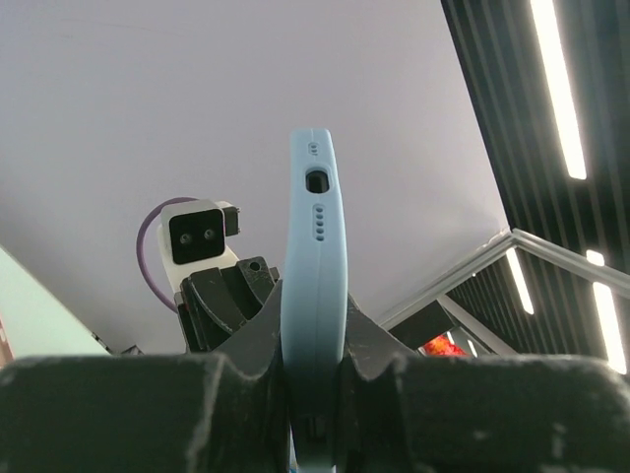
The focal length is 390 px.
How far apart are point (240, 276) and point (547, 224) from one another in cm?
301.7

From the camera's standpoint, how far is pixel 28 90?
62.9cm

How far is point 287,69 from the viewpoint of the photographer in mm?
734

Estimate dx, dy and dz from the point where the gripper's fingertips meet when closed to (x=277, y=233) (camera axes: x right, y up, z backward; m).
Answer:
(-0.089, 0.031, -0.690)

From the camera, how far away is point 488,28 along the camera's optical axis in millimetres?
2333

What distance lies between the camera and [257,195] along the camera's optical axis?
0.800 metres

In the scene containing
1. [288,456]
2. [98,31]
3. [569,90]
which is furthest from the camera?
[569,90]

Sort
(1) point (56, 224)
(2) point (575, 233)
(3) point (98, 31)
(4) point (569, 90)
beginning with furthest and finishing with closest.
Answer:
(2) point (575, 233) → (4) point (569, 90) → (1) point (56, 224) → (3) point (98, 31)

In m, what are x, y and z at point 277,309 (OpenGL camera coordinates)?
(-0.012, -0.020, -0.107)

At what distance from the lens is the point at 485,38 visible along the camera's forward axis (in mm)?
2392

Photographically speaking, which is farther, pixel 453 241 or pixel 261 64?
pixel 453 241

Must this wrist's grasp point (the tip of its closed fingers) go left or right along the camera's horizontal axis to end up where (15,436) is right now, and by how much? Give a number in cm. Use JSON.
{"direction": "left", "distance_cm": 2.2}

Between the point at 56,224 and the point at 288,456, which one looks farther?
the point at 56,224

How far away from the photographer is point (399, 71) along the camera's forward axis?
798 mm

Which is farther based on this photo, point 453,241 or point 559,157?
point 559,157

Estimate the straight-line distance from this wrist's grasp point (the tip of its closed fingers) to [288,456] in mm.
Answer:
63

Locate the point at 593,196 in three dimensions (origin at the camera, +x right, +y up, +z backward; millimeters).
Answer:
(1626, 253, -2254)

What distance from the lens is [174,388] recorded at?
34 millimetres

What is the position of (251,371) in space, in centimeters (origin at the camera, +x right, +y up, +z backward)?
(-1.1, -2.2, -6.4)

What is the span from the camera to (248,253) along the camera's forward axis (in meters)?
0.837

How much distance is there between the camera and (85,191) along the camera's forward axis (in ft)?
2.310

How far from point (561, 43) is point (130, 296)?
2271 millimetres

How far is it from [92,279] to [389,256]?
653 mm

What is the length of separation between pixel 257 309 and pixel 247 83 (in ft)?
1.904

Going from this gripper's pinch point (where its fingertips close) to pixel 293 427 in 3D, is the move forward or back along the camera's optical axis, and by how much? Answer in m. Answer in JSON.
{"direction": "back", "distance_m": 0.059}

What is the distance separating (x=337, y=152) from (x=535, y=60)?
1952mm

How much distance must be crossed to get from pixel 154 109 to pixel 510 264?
11.950 feet
